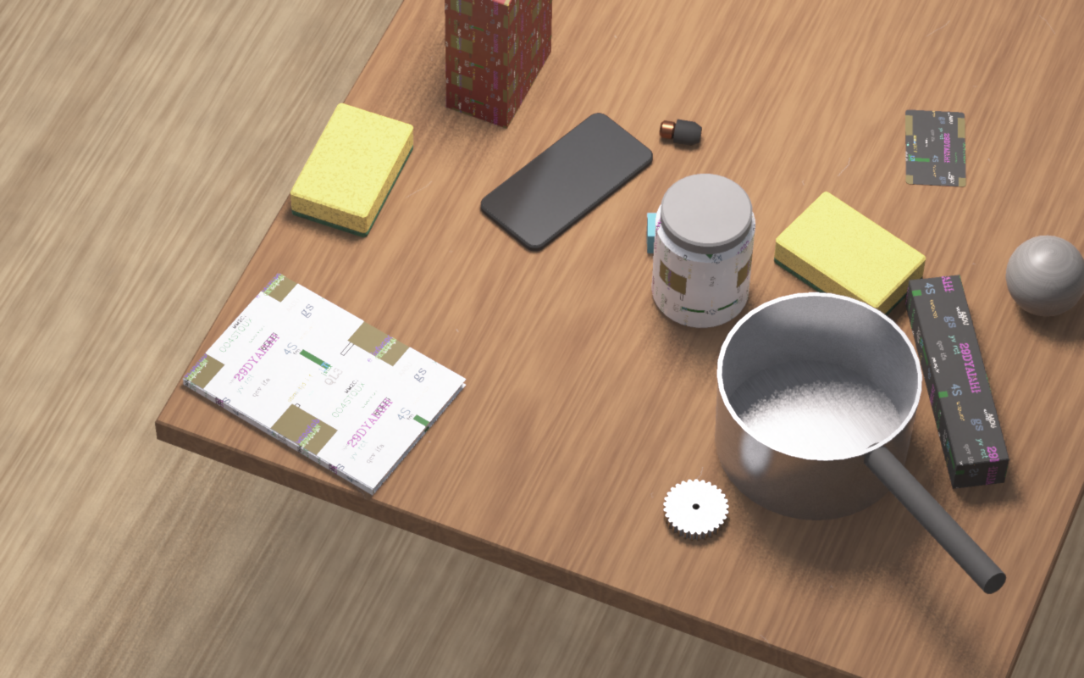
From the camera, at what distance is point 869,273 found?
3.140 m

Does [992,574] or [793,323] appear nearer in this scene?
[992,574]

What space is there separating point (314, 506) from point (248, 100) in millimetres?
570

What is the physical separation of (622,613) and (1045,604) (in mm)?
448

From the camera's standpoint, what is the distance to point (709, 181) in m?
3.086

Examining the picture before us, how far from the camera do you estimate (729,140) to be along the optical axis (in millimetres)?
3267

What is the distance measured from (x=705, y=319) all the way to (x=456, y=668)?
2.503 ft

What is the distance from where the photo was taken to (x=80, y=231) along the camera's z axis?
408.6 cm

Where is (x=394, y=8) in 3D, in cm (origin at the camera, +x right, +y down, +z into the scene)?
(-17.6, -39.3, 428.6)

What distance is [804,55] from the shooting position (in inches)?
130.98

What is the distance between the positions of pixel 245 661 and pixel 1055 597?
33.76 inches

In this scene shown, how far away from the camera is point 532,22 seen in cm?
322.7

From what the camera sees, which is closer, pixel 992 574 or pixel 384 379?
pixel 992 574

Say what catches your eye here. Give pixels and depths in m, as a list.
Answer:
- sponge (848,255): 3.151 m

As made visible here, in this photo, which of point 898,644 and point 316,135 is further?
point 316,135

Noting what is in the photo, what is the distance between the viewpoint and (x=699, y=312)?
3.119 meters

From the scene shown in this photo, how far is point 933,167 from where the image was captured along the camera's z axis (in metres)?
3.251

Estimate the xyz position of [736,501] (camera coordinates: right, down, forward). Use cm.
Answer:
(16.4, 13.7, 304.0)
